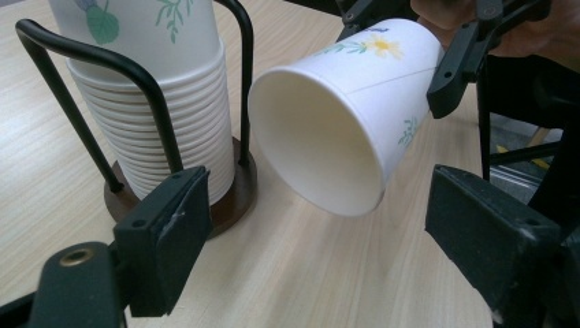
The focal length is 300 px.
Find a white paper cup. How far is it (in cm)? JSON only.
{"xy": [339, 105], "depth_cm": 9.7}
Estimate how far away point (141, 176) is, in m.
0.171
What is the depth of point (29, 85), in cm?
28.3
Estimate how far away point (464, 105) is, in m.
0.366
